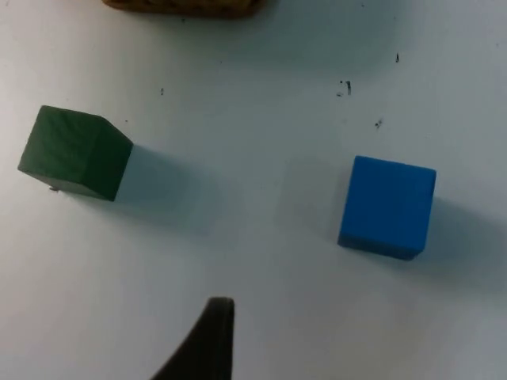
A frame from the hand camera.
### Give me the width of the blue cube at (387, 206), please. Roughly is fine.
roughly 5 cm

### Estimate, in the real 3D scene, the distance from the green cube at (74, 153) to the blue cube at (387, 206). Roughly is fine.
My estimate is 21 cm.

